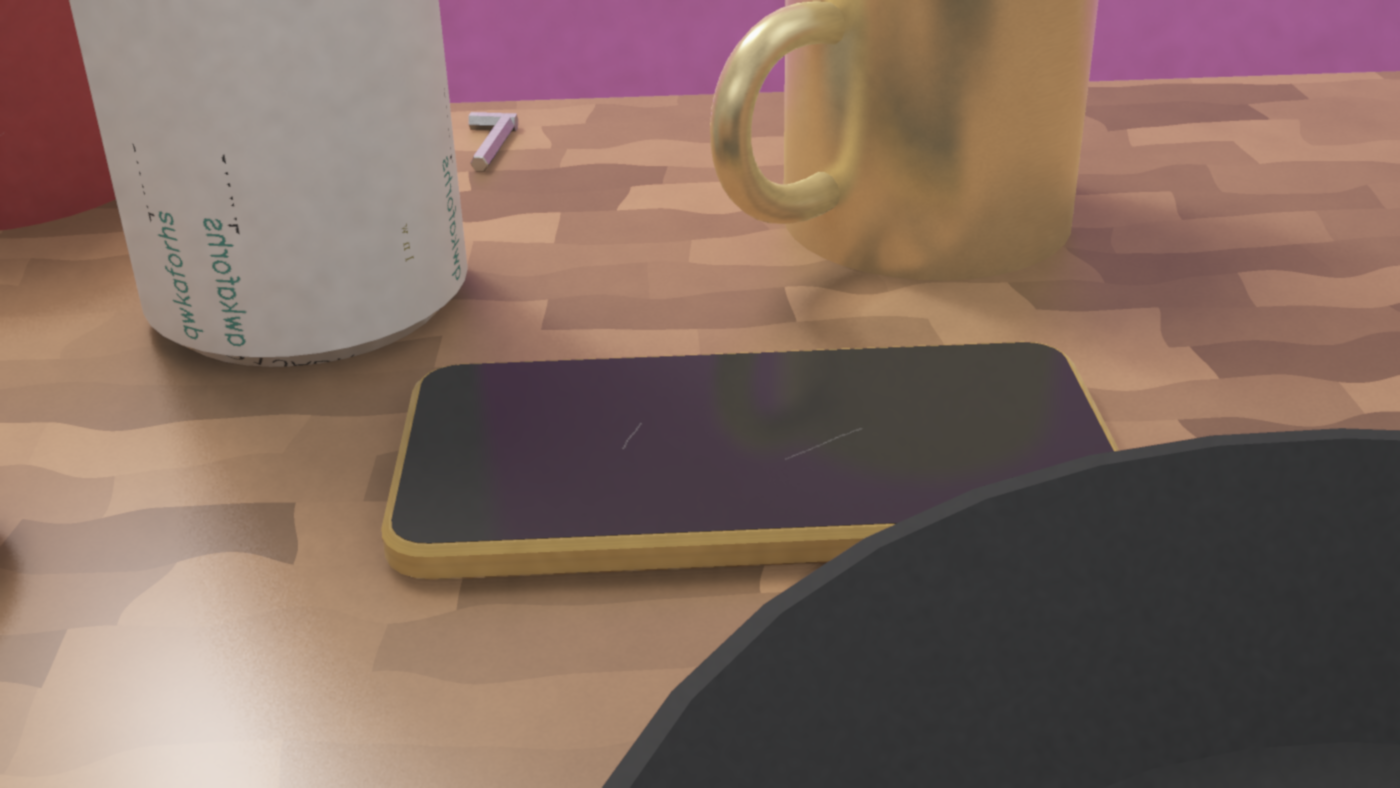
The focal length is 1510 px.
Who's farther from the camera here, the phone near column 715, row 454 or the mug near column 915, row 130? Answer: mug
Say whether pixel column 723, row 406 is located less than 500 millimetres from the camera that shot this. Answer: yes
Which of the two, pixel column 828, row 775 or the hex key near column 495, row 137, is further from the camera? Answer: hex key near column 495, row 137
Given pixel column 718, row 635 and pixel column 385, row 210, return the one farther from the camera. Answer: pixel column 385, row 210
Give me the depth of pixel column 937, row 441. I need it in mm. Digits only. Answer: 305
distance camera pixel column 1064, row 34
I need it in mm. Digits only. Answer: 361
